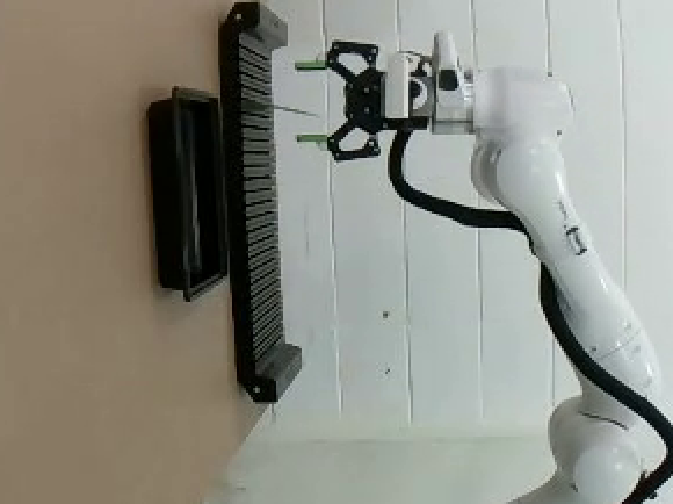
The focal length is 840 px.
Point (342, 277) lies at roughly 2.16 m from the camera.
As for point (483, 112) and point (423, 182), the farther away is point (423, 182).
In this image, the depth of point (200, 468) is roughly 0.81 m.
